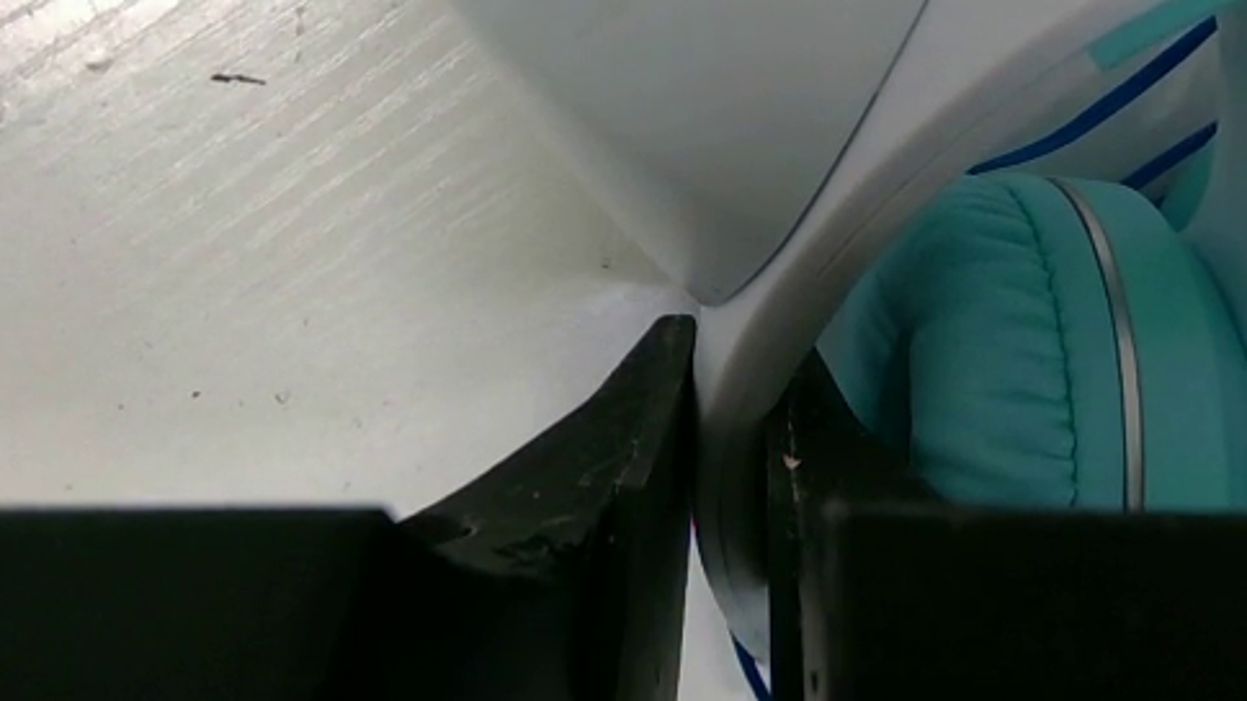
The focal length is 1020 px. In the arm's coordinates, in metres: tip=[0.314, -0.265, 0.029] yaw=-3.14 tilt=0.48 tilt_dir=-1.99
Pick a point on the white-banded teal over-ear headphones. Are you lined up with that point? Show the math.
White-banded teal over-ear headphones: at (1006, 359)
Going straight down, the gripper lands at: (717, 293)
Error right in the image ≈ 0.021 m
Error up in the image ≈ 0.024 m (as if seen from straight overhead; perspective puts the point's pixel below the landing spot)
Image right, in the arm's axes = (cos(yaw), sin(yaw)) = (cos(-3.14), sin(-3.14)) = (-1.000, -0.002)
Image up, in the arm's axes = (-sin(yaw), cos(yaw)) = (0.002, -1.000)
Move = error right · image right + error up · image up = 0.021 · (-1.000, -0.002) + 0.024 · (0.002, -1.000) = (-0.021, -0.024) m
Target = tip + move = (0.314, -0.265) + (-0.021, -0.024) = (0.293, -0.289) m
Length of the move = √((-0.021)² + (-0.024)²) = 0.032 m
Lined up (within 0.02 m)? 0.032 ≥ 0.02, so no
